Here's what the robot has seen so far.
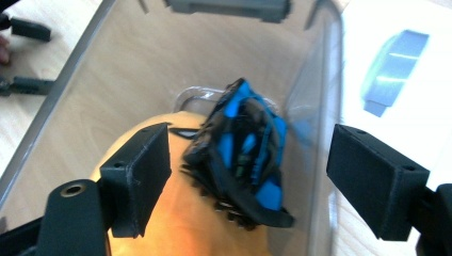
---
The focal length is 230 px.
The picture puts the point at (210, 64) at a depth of 11.5 inches.
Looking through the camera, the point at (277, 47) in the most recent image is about 11.5 inches away.
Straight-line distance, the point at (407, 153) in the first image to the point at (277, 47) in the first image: 7.2 inches.
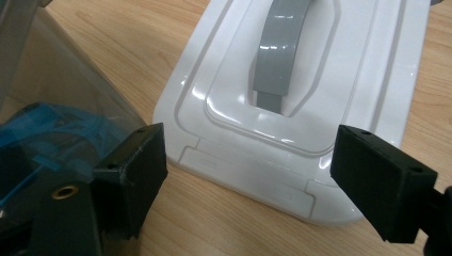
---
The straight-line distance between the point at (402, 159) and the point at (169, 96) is 6.0 inches.
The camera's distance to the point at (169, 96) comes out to 7.2 inches.
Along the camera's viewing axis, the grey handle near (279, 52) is 5.8 inches out.
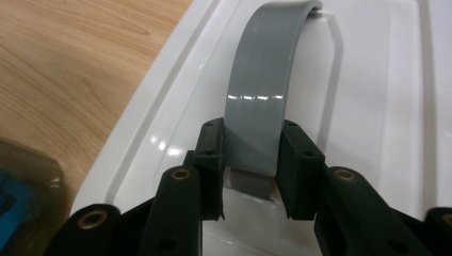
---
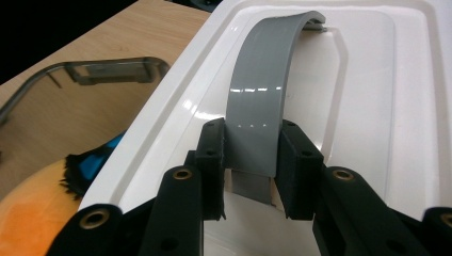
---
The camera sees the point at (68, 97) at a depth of 15.3 inches.
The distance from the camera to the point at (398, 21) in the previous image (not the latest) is 6.7 inches.
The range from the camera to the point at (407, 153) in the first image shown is 9.1 inches.
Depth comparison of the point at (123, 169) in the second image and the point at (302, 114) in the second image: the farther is the point at (302, 114) in the second image.
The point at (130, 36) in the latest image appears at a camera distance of 20.4 inches.
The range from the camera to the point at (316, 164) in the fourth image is 2.9 inches.
